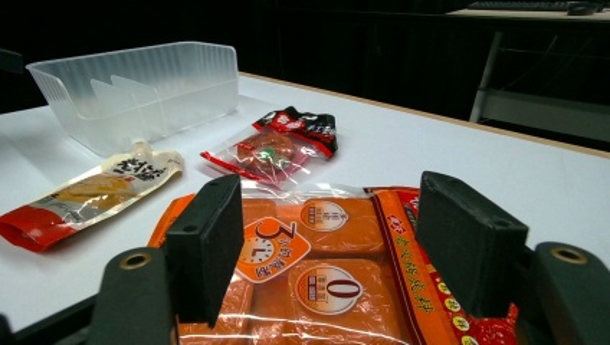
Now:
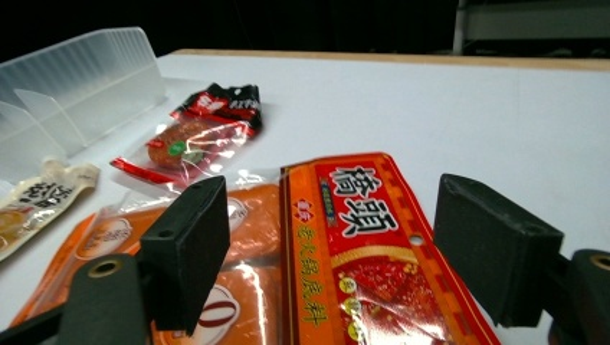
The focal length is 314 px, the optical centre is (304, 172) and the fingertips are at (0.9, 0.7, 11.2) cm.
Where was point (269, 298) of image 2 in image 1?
[384, 285]
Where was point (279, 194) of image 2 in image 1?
[373, 208]
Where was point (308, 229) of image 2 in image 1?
[403, 239]
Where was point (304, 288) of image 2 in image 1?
[410, 283]
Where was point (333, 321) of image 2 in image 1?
[439, 312]
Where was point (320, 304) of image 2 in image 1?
[425, 297]
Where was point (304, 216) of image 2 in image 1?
[397, 228]
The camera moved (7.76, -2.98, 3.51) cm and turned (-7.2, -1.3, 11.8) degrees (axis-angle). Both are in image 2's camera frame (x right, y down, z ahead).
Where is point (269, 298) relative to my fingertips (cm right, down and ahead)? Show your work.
In image 1: (384, 285)
Lens distortion: small
Corrected for the turn = (384, 285) rotated by (7.2, 1.3, -11.8) degrees = (406, 224)
Parallax in x = 406 - 269 = 137 px
Pixels from centre = 406 - 304 = 102 px
Depth = (focal length · move right - pixels from centre · move ahead) / parallax = (314 · 7.76 - 102 · 3.51) / 137 = (2436.64 - 358.02) / 137 = 2078.62 / 137 = 15.2 cm
Right of the camera = (x - centre x) · depth / focal length = (269 - 304) · 15.2 / 314 = -1.7 cm
Down from the camera = (y - centre y) · depth / focal length = (298 - 172) · 15.2 / 314 = 6.1 cm
Offset = (right, down, depth) - fingertips = (-1.7, 6.1, 15.2) - (0.9, 0.7, 11.2) = (-2.6, 5.4, 4.0) cm
Is that point where the fingertips would close? no
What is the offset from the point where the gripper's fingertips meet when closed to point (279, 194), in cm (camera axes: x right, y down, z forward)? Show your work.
In image 1: (373, 208)
Lens distortion: small
Corrected for the turn = (373, 208) rotated by (7.2, 1.3, -11.8) degrees = (382, 153)
Parallax in x = 382 - 279 = 103 px
Pixels from centre = 382 - 304 = 78 px
Depth = (focal length · move right - pixels from centre · move ahead) / parallax = (314 · 7.76 - 78 · 3.51) / 103 = (2436.64 - 273.78) / 103 = 2162.86 / 103 = 21.0 cm
Right of the camera = (x - centre x) · depth / focal length = (279 - 304) · 21.0 / 314 = -1.7 cm
Down from the camera = (y - centre y) · depth / focal length = (194 - 172) · 21.0 / 314 = 1.5 cm
Offset = (right, down, depth) - fingertips = (-1.7, 1.5, 21.0) - (0.9, 0.7, 11.2) = (-2.6, 0.8, 9.8) cm
Is that point where the fingertips would close? no
